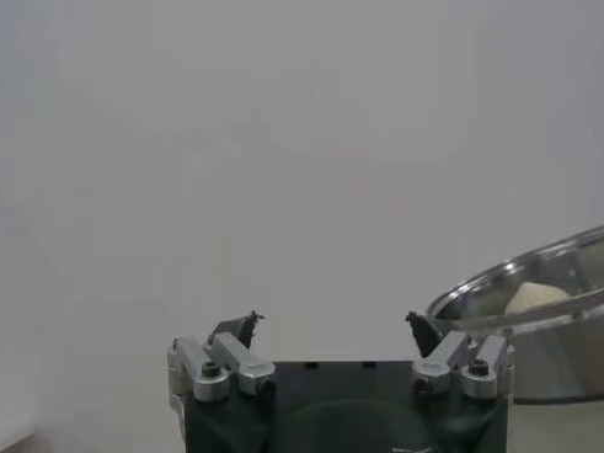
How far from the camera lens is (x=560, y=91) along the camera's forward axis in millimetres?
621

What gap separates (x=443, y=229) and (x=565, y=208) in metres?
0.194

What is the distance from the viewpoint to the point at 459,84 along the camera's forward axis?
63.7 cm

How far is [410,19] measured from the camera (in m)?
0.639

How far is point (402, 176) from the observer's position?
65.4 cm

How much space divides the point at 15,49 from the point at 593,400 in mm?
902

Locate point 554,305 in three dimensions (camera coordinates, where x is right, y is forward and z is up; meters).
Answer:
(0.180, 0.283, -0.057)

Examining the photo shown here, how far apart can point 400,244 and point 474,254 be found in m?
0.121

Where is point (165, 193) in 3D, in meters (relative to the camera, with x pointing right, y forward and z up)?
(-0.232, 0.692, 0.055)

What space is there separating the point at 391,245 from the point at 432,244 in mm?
66

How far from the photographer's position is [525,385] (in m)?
0.296

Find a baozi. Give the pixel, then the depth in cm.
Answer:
(538, 296), 45.3 cm

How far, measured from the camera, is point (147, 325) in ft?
2.272

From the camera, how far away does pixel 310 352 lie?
683 mm

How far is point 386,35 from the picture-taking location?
0.644 m
